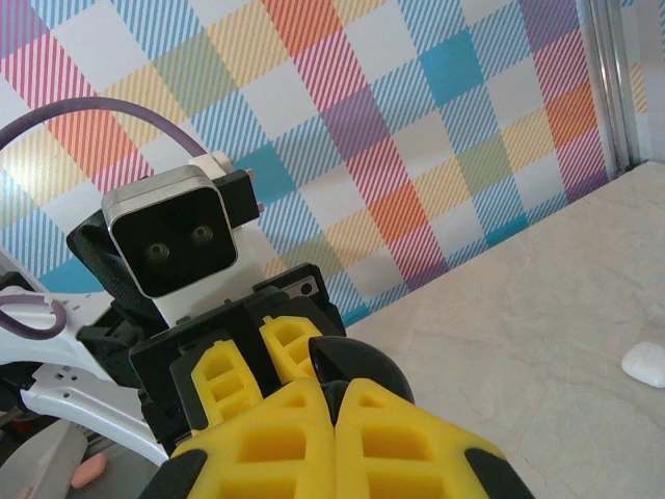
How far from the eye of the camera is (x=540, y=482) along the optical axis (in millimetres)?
392

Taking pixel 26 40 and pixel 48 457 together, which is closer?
pixel 26 40

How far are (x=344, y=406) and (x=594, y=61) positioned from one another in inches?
32.20

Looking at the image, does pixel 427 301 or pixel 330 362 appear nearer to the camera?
pixel 330 362

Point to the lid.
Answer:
(370, 366)

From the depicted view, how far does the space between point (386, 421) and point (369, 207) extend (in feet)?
2.123

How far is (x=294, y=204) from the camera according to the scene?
2.226 ft

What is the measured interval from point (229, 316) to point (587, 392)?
0.435 meters

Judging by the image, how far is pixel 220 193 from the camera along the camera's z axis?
0.559 ft

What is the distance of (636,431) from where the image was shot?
1.274ft

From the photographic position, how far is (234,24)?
1.843ft

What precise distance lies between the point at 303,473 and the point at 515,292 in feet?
2.022

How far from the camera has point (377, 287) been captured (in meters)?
0.776

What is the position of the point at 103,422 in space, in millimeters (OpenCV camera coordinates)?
(-228, 174, 411)

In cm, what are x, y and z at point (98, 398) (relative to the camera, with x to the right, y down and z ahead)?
(-23.3, 15.0, 41.2)

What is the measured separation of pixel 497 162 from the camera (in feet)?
2.364

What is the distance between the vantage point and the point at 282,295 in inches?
7.06

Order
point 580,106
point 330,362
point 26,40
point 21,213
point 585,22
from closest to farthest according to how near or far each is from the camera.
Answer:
point 330,362 → point 26,40 → point 21,213 → point 585,22 → point 580,106
